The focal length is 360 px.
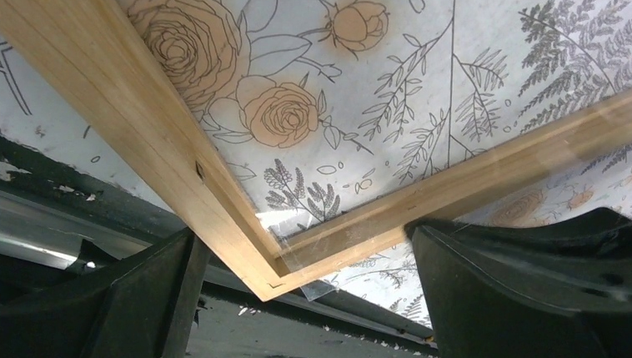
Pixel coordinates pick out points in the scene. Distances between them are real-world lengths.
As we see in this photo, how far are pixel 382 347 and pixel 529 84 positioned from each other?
0.857ft

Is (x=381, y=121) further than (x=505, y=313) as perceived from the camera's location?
Yes

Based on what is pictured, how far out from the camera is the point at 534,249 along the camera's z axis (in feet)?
0.527

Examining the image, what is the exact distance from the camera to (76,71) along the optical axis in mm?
88

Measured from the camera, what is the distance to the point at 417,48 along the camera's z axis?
126 mm

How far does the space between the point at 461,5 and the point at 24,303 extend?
0.142 m

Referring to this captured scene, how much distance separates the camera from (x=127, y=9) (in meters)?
0.093

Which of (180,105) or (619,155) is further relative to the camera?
(619,155)

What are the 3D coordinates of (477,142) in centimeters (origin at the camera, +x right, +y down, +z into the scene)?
(7.7, -1.7, 17.0)

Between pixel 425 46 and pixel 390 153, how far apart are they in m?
0.048

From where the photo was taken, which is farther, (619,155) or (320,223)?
(619,155)

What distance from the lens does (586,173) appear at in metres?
0.221

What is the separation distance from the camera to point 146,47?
10.0cm

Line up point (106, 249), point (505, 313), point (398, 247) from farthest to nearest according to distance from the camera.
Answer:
point (398, 247) > point (106, 249) > point (505, 313)

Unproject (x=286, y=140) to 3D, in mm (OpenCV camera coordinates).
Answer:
(-11, -14, 137)

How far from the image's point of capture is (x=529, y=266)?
6.02 inches

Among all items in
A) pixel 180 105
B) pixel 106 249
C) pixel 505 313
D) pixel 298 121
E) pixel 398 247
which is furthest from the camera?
pixel 398 247

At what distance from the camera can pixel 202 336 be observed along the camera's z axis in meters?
0.215

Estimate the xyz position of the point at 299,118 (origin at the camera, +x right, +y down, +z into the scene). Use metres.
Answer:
(-0.006, -0.022, 0.132)

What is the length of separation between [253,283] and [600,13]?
18.2 cm

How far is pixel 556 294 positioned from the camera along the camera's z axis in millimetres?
73

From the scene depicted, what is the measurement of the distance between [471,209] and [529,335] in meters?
0.121

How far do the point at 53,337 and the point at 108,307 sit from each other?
0.052 feet
